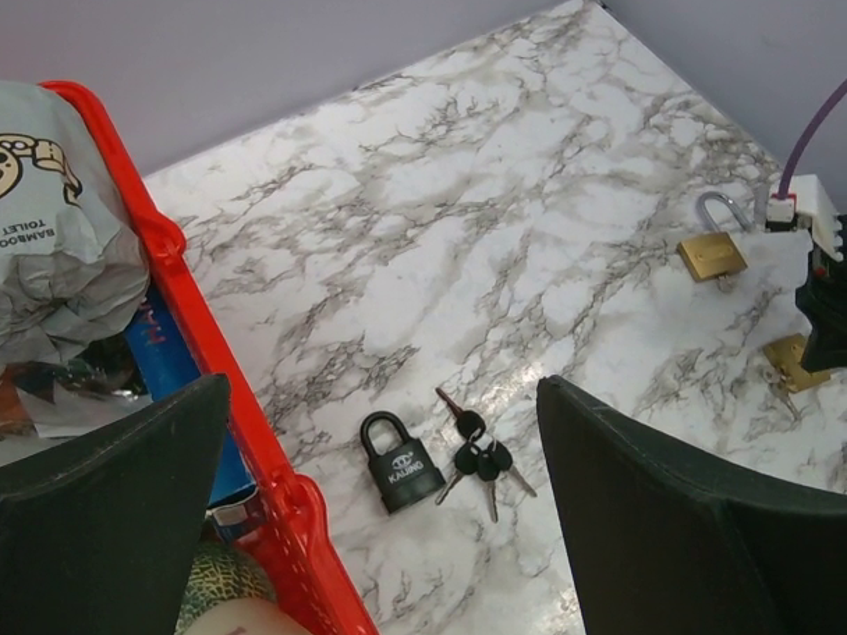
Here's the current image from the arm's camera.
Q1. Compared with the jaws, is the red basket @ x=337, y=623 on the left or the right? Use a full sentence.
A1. The side of the gripper that the red basket @ x=337, y=623 is on is the left.

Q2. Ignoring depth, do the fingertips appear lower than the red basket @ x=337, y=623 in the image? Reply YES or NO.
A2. NO.

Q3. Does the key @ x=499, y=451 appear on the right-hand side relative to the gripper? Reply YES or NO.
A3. YES

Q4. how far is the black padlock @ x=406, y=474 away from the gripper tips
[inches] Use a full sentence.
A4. Measured at the fingertips, my distance to the black padlock @ x=406, y=474 is 13.5 inches.

